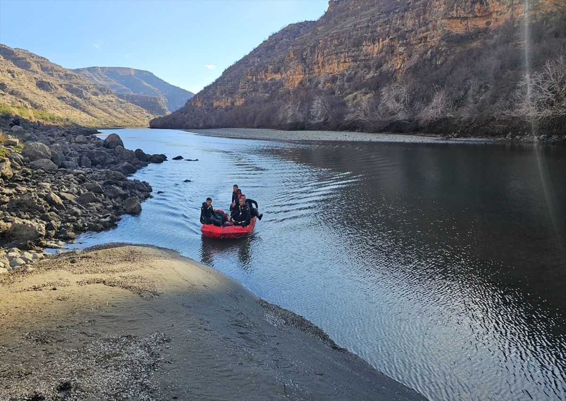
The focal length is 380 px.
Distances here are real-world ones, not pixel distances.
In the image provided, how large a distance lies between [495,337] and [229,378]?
4813mm

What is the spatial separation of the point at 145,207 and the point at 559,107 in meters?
36.4

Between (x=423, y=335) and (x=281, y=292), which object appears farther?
(x=281, y=292)

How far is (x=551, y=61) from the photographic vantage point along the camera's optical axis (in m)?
36.8

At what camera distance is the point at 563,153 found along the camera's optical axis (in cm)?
2706

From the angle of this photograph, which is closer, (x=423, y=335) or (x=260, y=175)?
(x=423, y=335)

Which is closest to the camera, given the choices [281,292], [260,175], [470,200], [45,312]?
[45,312]

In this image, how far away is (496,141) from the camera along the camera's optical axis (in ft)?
121

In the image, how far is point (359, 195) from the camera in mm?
17625

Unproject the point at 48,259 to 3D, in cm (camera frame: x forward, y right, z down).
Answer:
(802, -500, 126)

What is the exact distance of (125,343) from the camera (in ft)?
14.1

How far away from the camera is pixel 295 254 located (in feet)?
34.4

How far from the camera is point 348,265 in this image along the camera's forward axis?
9578 millimetres

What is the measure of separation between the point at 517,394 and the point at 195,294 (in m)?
5.00

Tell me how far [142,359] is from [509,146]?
36.1 metres

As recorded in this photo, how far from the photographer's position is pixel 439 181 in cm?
1991

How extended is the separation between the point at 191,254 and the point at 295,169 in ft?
54.1

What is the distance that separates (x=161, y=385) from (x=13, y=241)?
25.5 ft

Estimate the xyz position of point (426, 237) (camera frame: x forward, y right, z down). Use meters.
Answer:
(11.48, 4.39, 1.13)

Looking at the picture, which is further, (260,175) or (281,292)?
(260,175)

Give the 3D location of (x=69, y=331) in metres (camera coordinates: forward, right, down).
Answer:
(4.39, -2.49, 1.53)

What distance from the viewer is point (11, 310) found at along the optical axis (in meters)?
4.68

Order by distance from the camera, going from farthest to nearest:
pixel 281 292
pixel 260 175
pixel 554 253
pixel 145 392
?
pixel 260 175 → pixel 554 253 → pixel 281 292 → pixel 145 392
